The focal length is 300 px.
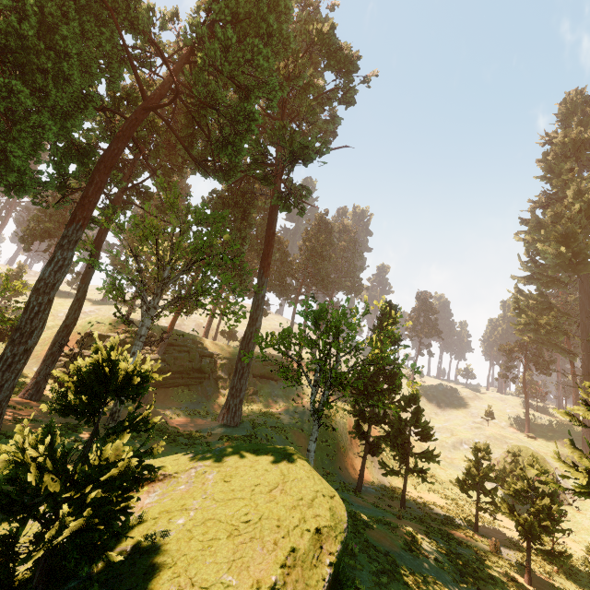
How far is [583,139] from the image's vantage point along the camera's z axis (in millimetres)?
50719

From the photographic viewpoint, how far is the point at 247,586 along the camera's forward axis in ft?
13.1

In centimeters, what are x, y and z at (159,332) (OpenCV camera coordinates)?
(-1700, 470, 3712)

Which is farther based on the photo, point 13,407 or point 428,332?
point 428,332

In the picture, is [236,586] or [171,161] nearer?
[236,586]

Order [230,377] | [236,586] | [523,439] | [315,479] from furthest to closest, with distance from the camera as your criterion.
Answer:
[523,439] → [230,377] → [315,479] → [236,586]

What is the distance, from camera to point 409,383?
1486 centimetres

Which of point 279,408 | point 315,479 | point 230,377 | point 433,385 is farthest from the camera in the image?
point 433,385

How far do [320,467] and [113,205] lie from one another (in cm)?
2767

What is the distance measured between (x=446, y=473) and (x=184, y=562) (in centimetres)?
3838

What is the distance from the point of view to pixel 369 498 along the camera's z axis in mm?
23281

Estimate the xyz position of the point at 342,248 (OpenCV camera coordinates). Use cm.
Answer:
(1096, -1075, 6812)

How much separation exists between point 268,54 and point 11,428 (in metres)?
28.1

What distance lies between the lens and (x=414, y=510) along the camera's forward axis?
75.2ft

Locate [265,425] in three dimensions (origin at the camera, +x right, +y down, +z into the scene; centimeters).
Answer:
(-268, 1205, 2725)

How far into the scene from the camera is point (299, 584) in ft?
14.1

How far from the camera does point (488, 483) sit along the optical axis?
32.5m

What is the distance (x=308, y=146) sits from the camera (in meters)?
20.4

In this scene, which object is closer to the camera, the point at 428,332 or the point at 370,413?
the point at 370,413

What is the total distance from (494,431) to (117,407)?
50241mm

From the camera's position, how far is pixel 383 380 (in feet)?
84.8

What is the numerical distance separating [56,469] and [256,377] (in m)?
36.8

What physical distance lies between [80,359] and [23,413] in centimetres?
1914
